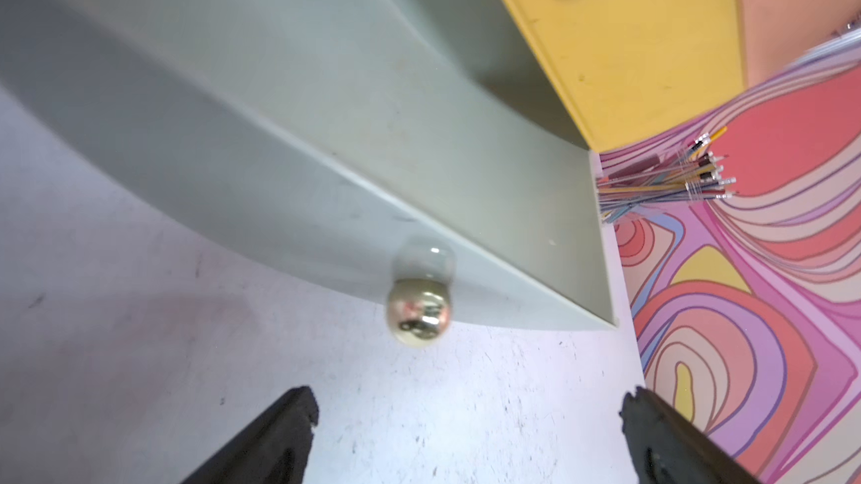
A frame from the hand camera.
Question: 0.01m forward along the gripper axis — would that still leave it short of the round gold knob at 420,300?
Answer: Yes

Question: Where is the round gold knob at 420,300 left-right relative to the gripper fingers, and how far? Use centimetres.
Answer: left by 1.5

